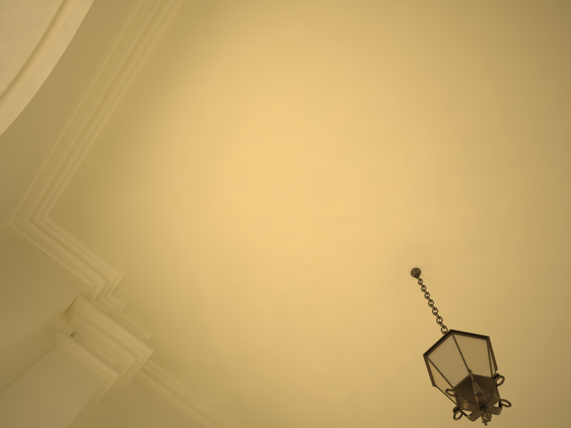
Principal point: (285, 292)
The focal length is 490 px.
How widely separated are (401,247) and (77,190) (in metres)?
3.40

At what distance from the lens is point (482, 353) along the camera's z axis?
3084 mm

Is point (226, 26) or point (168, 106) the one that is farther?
point (168, 106)

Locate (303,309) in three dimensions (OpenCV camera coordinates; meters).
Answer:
(0.19, 0.19, 5.33)

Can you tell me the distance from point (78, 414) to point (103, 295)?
1361mm

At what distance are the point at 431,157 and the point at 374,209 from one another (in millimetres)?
713

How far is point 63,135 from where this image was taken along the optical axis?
15.2 ft

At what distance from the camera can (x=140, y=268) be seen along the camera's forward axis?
17.5ft

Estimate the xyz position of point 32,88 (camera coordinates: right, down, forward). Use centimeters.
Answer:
(-194, -155, 374)

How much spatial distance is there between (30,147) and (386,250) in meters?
3.45

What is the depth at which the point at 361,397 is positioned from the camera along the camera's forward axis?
565cm

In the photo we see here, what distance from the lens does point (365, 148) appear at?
4.67 metres

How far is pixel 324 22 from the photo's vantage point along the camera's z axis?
14.2 feet

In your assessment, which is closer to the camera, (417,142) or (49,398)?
(49,398)

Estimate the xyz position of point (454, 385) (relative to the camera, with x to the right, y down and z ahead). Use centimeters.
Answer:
(102, 57, 295)

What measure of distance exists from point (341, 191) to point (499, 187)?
1511mm

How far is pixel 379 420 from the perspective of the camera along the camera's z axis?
574 cm

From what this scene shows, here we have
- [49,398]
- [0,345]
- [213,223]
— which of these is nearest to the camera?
[0,345]

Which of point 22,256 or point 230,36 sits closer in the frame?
point 230,36

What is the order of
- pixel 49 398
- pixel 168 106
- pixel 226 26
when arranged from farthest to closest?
pixel 168 106, pixel 226 26, pixel 49 398

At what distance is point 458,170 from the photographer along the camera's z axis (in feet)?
15.3

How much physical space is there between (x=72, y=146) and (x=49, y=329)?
179 cm

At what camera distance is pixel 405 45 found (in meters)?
4.34
